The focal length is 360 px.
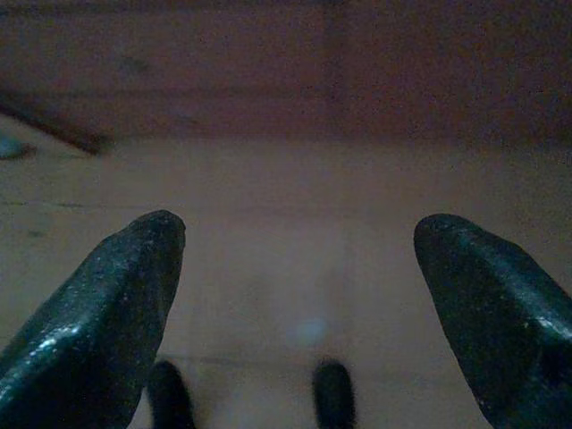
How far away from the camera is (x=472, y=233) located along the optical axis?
0.255 feet

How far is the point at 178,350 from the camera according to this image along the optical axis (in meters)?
0.649

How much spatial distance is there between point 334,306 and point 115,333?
0.597 meters

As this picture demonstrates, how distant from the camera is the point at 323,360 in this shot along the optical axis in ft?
1.997

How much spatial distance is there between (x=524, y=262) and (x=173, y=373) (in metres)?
0.680

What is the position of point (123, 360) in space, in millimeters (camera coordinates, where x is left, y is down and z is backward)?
(29, 28, -64)

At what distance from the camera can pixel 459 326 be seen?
79 millimetres

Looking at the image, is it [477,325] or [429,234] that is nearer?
[477,325]

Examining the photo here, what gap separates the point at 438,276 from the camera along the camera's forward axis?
0.290ft

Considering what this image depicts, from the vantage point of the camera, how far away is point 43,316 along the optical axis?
58 mm

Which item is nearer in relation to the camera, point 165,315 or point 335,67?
point 165,315

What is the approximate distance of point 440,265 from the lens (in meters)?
0.087

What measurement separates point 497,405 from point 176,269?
75 millimetres

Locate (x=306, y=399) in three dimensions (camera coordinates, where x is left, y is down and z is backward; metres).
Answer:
(-0.037, 0.322, -0.599)

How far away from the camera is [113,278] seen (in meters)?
0.064

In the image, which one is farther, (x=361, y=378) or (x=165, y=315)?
(x=361, y=378)

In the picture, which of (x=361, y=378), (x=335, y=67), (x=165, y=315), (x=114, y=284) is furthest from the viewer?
(x=361, y=378)

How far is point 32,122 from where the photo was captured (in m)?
0.623

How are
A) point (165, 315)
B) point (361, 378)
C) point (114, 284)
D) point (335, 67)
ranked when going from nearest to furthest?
point (114, 284) < point (165, 315) < point (335, 67) < point (361, 378)

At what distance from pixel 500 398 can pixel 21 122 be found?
0.740 meters

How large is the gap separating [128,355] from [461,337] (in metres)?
0.069

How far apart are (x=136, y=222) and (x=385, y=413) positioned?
62.5 cm

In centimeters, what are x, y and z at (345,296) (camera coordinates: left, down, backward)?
(-10.7, 15.5, -62.8)
